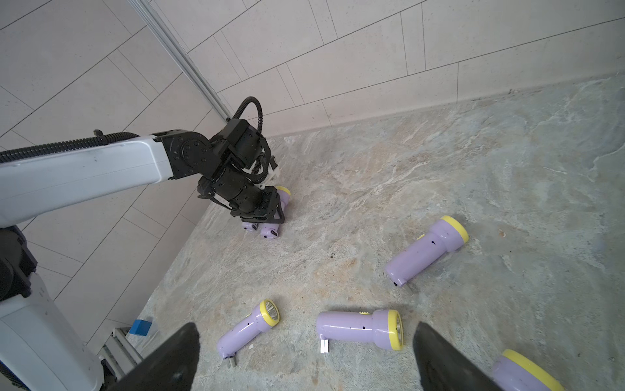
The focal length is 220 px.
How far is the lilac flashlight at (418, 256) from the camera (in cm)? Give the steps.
Real size: about 12.3 cm
Edges: (391, 279), (460, 224)
Size in pixels = sqrt((460 - 391)^2 + (279 - 224)^2) = 88 px
Distance from the camera = focal length * real size / size in pixels = 220 * 12.3 / 88 = 30.8 cm
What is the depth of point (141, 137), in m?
0.31
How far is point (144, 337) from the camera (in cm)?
56.2
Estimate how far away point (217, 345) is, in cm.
41.1
